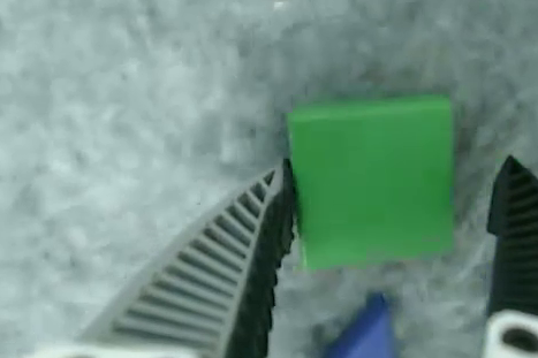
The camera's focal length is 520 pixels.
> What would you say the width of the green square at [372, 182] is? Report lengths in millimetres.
33 mm wide.
